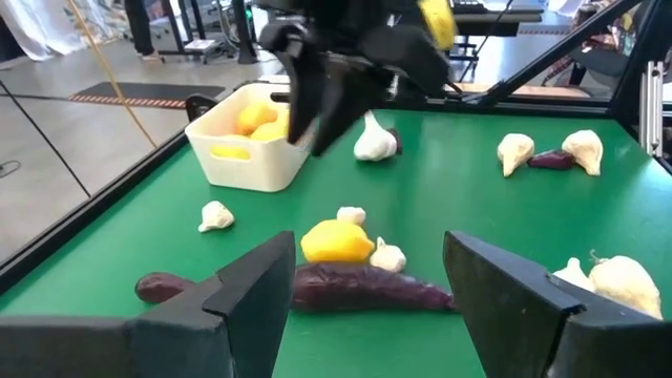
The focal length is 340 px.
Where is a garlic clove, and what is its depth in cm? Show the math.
Position in the image: (389, 255)
Edges: (375, 251), (406, 262)
Size in pixels = sqrt((406 - 375)^2 + (262 - 251)^2) = 33 px
Actual size ≈ 3.3 cm
Depth = focal length * actual size / size in pixels = 340 * 3.3 / 33 = 34.0 cm
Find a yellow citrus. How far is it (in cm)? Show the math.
Position in the image: (336, 240)
Edges: (300, 239), (373, 241)
Size in pixels = sqrt((373 - 300)^2 + (241 - 239)^2) = 73 px
Actual size ≈ 7.3 cm
Depth = focal length * actual size / size in pixels = 340 * 7.3 / 73 = 34.0 cm
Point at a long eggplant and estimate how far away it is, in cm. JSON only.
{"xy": [366, 289], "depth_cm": 30.0}
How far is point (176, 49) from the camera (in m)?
4.865
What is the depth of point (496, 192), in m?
0.456
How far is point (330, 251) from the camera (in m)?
0.331
